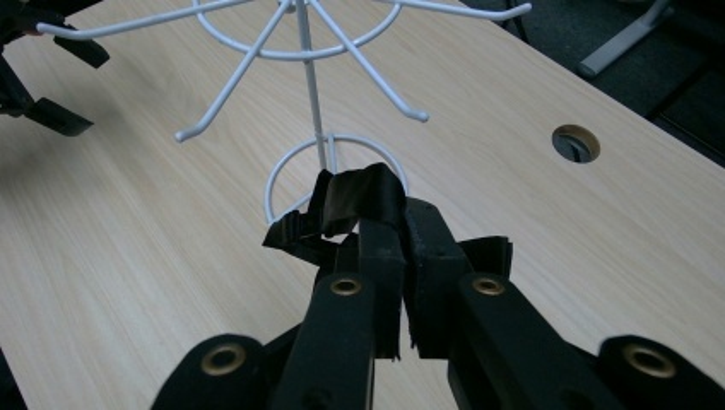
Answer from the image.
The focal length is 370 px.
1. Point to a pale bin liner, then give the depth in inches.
No pale bin liner in view
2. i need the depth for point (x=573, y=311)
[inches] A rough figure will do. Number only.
12
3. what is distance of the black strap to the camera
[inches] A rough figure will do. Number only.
5
